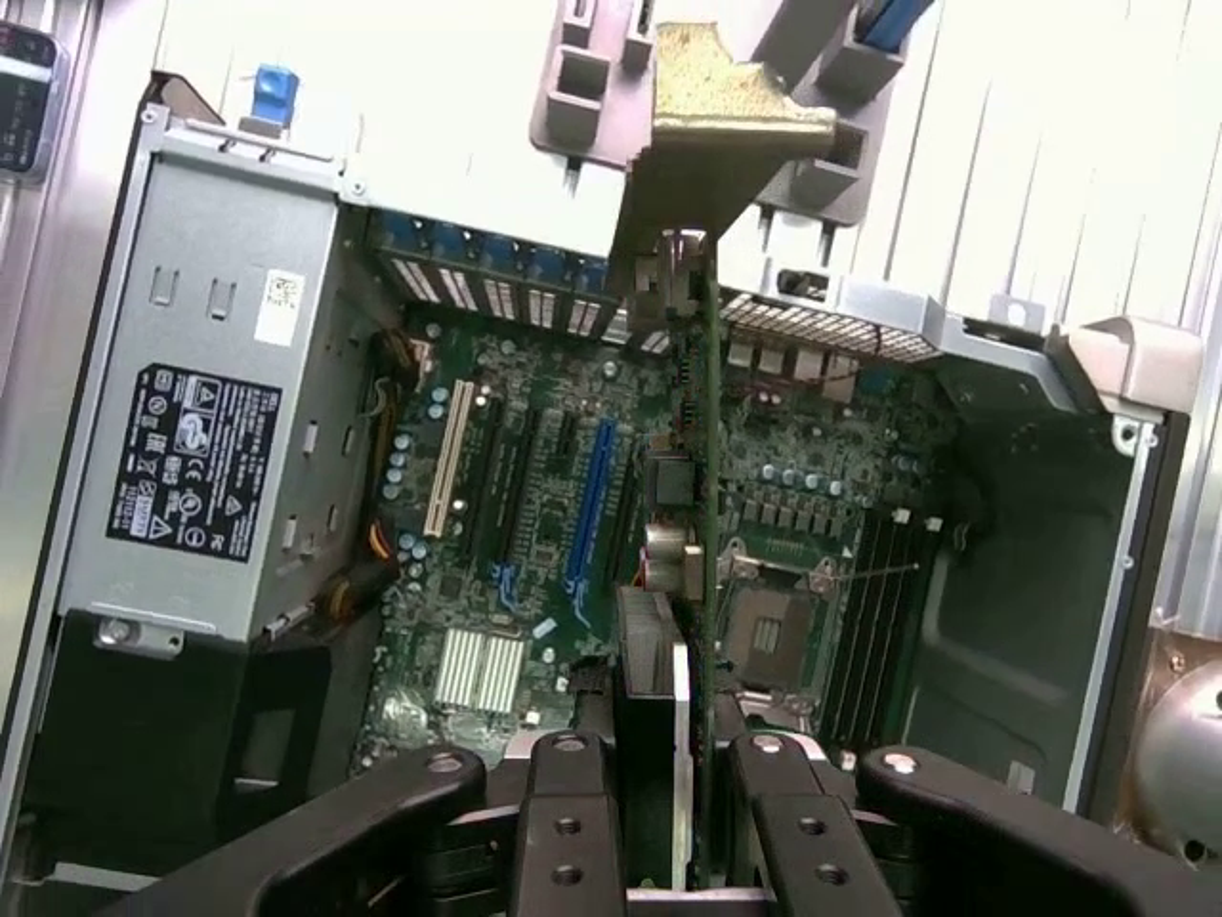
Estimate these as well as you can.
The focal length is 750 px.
Q1. Please state where the black sticker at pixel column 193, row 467 is relative to the camera as three numbers (x, y, z) in millimetres, using axes x right, y down, z forward.
A1. (-148, 0, 266)

